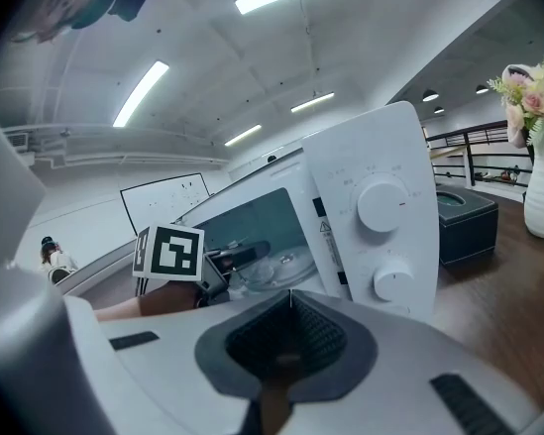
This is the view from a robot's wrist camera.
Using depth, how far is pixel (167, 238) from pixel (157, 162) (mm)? around 4215 mm
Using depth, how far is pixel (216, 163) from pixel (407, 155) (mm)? around 5637 mm
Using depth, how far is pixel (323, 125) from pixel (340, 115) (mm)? around 670 mm
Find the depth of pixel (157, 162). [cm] around 311.2 cm
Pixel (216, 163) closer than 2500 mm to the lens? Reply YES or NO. NO
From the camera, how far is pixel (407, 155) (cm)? around 7.9 cm
